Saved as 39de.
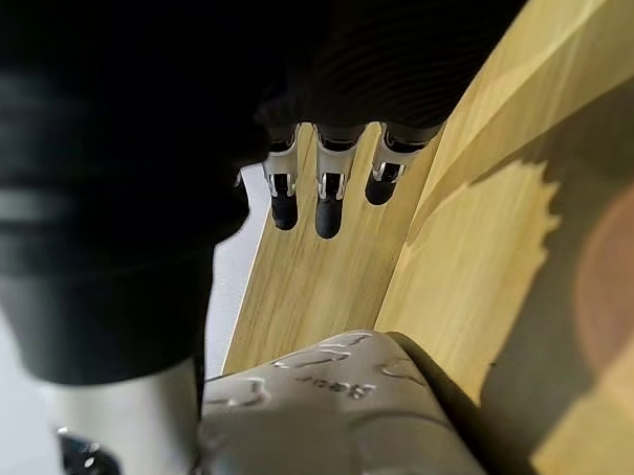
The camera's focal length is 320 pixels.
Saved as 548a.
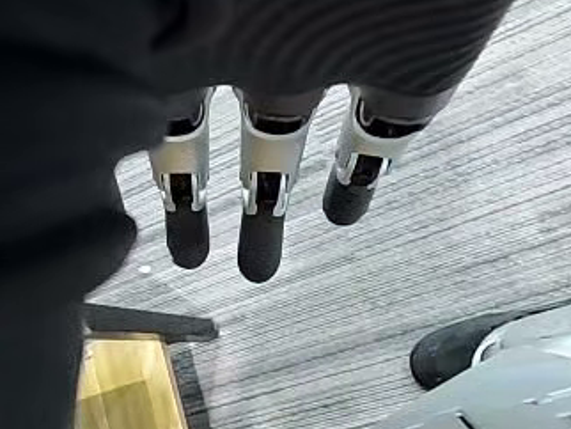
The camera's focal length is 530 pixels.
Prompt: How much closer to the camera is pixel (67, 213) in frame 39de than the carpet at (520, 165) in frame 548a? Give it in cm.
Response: 48.7 cm

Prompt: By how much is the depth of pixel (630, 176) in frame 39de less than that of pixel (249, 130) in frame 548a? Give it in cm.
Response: 8.0 cm

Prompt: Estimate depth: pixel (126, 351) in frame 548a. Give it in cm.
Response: 50.5 cm

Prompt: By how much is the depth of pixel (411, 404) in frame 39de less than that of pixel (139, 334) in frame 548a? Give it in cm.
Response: 36.7 cm

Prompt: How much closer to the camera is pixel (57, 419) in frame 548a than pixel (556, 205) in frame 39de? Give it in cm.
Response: 3.4 cm

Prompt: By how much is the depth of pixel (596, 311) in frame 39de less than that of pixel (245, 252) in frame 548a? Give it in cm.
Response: 12.8 cm

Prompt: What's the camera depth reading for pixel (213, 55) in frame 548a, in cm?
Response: 7.7 cm

